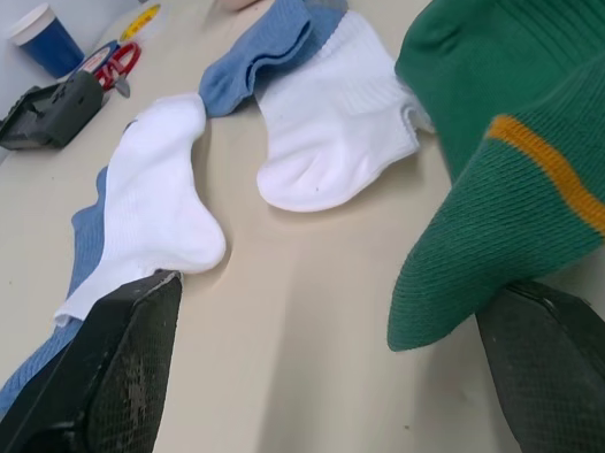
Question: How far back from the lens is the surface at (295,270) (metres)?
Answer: 0.182 metres or so.

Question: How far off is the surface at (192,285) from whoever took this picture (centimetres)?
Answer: 21.2 centimetres, roughly.

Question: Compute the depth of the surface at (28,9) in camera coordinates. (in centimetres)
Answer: The depth is 66.7 centimetres.

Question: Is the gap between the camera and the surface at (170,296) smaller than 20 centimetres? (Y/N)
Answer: Y

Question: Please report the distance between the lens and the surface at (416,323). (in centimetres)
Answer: It's 9.0 centimetres away.

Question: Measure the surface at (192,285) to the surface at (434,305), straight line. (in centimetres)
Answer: I'd say 14.8 centimetres.

